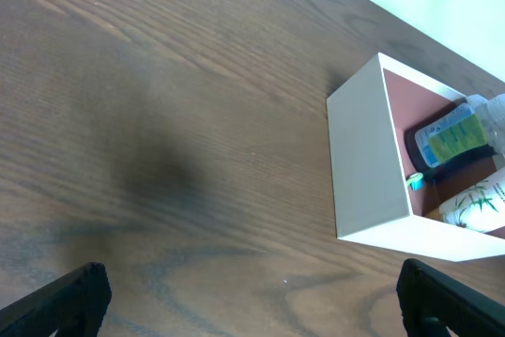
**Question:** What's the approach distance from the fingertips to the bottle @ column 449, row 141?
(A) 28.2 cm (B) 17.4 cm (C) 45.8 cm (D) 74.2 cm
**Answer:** (A) 28.2 cm

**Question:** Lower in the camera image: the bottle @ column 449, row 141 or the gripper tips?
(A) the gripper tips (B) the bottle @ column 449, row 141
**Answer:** (A) the gripper tips

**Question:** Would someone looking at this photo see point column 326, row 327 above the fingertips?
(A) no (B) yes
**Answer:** (A) no

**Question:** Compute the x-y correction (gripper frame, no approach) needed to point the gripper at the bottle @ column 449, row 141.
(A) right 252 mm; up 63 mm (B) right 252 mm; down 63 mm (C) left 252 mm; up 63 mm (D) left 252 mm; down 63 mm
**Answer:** (B) right 252 mm; down 63 mm

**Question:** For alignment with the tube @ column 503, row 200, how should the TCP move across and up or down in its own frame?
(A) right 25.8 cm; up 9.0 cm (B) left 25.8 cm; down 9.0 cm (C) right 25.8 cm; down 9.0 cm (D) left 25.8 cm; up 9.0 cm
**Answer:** (C) right 25.8 cm; down 9.0 cm

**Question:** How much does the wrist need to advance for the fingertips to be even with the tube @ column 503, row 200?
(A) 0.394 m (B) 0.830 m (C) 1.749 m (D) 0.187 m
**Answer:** (D) 0.187 m

